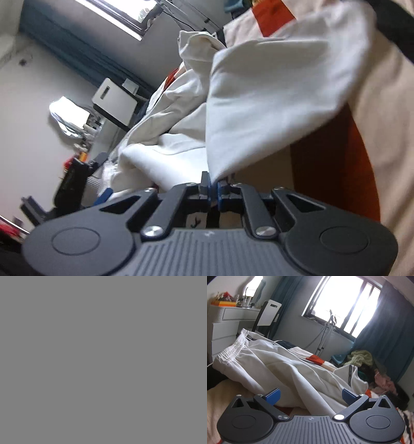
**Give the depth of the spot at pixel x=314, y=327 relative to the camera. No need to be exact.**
5ft

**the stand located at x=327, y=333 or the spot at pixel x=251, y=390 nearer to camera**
The spot at pixel x=251, y=390

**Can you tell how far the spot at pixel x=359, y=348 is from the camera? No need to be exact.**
5ft

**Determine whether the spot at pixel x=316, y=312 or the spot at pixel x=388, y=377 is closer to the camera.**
The spot at pixel x=388, y=377

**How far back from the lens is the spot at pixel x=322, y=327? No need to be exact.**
5ft

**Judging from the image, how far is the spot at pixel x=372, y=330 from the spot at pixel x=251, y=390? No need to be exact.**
6ft

